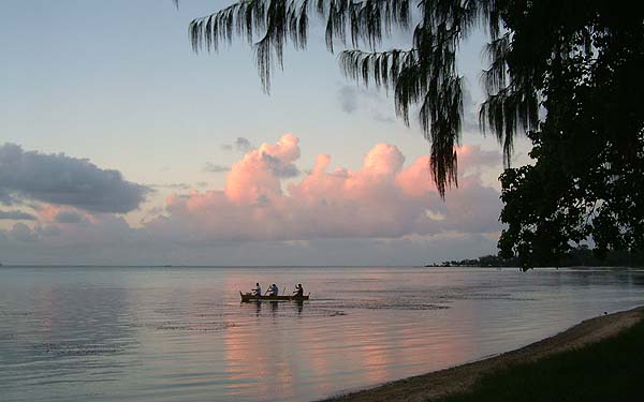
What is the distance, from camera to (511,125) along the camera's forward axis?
7.32 metres

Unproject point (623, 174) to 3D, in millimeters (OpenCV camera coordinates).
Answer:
(4776, -426, 10352)

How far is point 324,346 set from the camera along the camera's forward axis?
27844mm

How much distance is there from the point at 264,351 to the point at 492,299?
142 ft

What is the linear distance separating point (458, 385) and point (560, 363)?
2906 mm

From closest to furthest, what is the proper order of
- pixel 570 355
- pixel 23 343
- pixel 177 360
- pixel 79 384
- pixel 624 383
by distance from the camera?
pixel 624 383, pixel 570 355, pixel 79 384, pixel 177 360, pixel 23 343

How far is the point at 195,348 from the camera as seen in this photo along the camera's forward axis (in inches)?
1072

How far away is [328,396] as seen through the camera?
1736 cm

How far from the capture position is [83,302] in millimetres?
61031

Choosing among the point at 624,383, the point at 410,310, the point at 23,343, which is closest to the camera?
the point at 624,383

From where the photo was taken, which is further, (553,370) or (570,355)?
(570,355)

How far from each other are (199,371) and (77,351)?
27.8ft

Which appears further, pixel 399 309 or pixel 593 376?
pixel 399 309

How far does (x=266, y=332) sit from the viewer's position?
34.2 m

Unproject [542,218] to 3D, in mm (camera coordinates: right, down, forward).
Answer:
(4576, 356, 13539)

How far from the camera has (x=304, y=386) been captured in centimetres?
1892

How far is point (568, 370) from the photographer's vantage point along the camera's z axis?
1275cm

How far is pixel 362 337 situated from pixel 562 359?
1723 centimetres

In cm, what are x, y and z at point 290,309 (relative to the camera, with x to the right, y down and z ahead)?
(-246, 843, 5072)

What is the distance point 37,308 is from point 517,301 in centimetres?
4256

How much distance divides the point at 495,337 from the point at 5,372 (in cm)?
2146

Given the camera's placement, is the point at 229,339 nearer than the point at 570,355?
No

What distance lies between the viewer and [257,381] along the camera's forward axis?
19828mm
